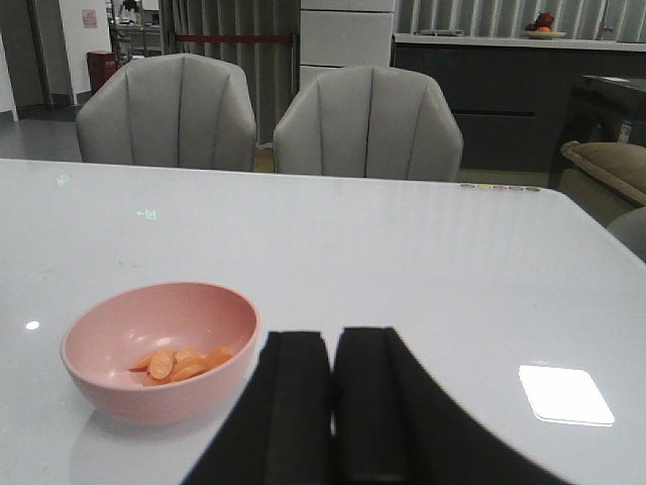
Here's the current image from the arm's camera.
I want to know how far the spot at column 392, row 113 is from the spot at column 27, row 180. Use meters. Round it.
0.86m.

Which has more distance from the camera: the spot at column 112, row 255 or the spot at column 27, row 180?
The spot at column 27, row 180.

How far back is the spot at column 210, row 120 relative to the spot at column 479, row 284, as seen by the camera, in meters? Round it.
0.81m.

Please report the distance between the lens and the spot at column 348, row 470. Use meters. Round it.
0.08m.

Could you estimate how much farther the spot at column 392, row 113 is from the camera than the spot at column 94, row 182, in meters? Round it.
0.47m.

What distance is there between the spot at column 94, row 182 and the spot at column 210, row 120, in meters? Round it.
0.58m.

